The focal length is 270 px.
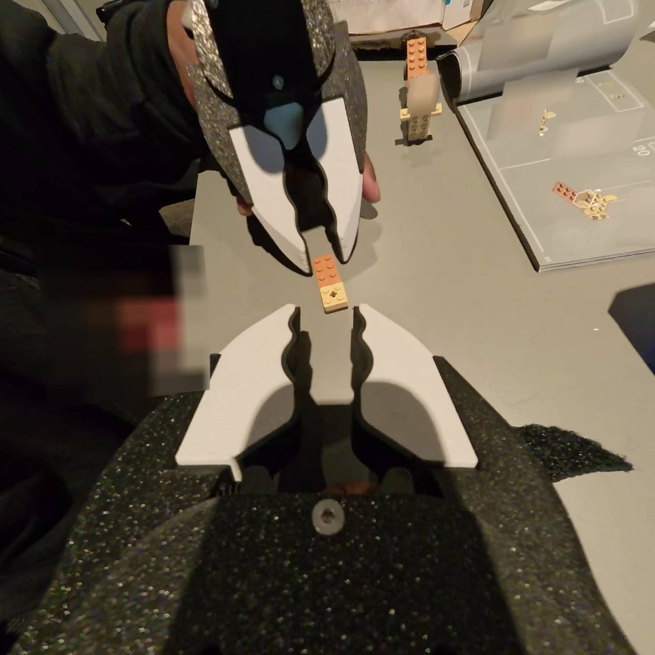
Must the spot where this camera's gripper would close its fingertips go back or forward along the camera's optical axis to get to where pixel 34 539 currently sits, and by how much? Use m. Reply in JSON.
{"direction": "forward", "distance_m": 0.030}

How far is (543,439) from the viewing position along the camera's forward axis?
133mm

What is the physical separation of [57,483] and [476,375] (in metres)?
0.27

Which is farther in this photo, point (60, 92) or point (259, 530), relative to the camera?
point (60, 92)

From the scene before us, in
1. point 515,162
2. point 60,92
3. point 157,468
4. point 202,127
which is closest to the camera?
point 157,468

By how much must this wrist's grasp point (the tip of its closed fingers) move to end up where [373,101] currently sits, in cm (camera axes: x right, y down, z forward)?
(4.8, -22.4, 14.0)

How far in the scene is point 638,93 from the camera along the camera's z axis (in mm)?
214

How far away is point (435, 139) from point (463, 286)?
154 mm

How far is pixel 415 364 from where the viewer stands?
0.09 meters

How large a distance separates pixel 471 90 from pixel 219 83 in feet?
0.71

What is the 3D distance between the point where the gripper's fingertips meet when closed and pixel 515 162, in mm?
195

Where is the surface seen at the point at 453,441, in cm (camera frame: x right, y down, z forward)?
(3.1, 2.8, 6.7)

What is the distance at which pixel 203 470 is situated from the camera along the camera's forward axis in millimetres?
61

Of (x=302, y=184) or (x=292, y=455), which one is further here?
(x=302, y=184)

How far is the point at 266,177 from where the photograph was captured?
16.6 centimetres

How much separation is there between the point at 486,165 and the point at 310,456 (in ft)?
0.80

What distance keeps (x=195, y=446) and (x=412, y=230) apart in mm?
195

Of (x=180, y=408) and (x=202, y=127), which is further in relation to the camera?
(x=202, y=127)

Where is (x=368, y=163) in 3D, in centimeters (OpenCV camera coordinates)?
(3.0, -11.9, 19.9)

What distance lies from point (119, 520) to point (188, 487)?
1.2 cm

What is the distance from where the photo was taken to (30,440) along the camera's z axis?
16.4 cm

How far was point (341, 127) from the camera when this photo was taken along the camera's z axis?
16.3cm

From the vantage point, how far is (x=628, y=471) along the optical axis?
123 mm

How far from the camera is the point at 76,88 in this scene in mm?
247

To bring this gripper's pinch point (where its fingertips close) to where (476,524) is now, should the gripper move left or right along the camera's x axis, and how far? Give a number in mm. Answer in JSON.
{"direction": "right", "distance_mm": 27}

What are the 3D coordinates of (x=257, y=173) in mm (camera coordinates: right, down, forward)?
(-42, -92, 165)

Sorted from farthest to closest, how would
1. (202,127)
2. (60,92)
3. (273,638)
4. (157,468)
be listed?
1. (60,92)
2. (202,127)
3. (157,468)
4. (273,638)
